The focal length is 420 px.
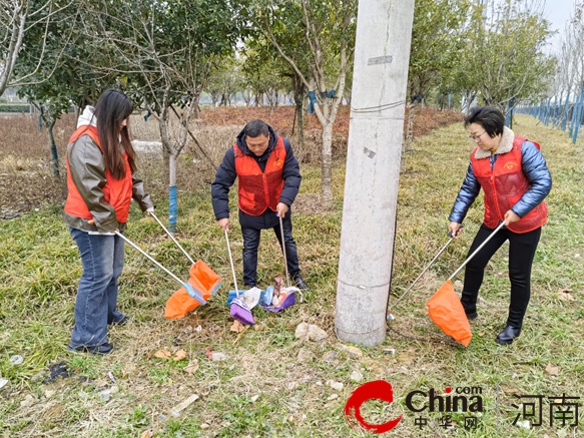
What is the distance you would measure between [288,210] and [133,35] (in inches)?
141

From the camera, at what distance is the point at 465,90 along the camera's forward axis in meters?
27.5

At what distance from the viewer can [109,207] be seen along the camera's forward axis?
2714 millimetres

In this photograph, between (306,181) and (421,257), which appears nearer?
(421,257)

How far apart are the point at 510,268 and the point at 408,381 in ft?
3.69

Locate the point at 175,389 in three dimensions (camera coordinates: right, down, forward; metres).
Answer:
(-0.74, 1.08, 2.67)

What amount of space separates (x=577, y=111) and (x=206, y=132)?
15076mm

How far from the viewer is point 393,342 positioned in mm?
3105

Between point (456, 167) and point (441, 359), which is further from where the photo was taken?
point (456, 167)

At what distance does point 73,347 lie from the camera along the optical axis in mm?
2985

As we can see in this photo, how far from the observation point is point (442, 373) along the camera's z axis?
2762 millimetres

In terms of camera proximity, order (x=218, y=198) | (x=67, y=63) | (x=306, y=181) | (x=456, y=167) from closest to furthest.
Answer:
(x=218, y=198) < (x=67, y=63) < (x=306, y=181) < (x=456, y=167)

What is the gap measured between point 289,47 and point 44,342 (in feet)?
18.7

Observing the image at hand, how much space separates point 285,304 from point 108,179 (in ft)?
5.64

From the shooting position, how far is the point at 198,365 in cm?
289

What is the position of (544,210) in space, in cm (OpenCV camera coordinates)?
(173, -5, 287)

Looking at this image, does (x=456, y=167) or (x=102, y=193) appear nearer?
(x=102, y=193)

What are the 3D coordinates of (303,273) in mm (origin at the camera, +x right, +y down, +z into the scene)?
(112, 550, 4261)

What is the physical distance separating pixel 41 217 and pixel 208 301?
3713 millimetres

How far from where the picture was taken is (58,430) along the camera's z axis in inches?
91.5

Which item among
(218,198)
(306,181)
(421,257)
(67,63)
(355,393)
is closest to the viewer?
(355,393)

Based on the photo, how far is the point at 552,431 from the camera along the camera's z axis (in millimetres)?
2311

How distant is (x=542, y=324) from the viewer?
339 cm
